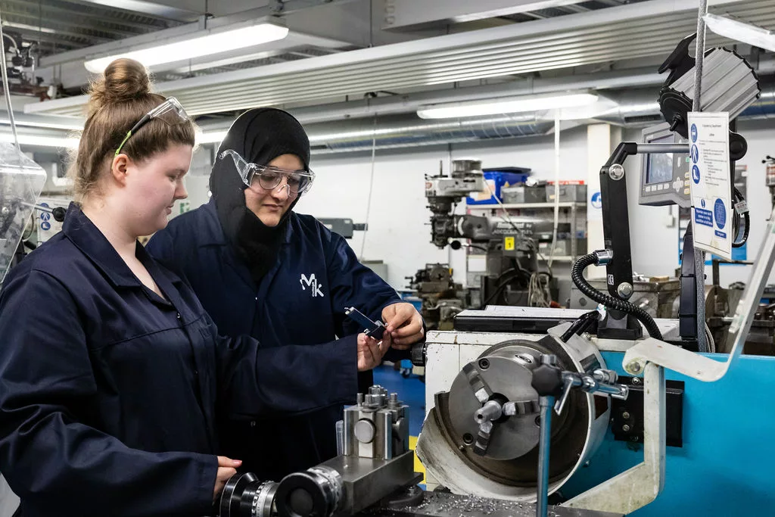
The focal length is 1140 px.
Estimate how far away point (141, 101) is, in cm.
206.1
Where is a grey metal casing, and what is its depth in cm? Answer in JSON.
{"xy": [678, 173], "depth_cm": 214.9}
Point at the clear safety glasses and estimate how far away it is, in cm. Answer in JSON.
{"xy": [269, 175], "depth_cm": 236.0}
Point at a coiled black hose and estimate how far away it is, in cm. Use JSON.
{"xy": [609, 298], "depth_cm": 198.2}
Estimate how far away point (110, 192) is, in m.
2.02
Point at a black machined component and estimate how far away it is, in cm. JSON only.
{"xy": [617, 218], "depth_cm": 203.2}
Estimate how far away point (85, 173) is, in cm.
203.8
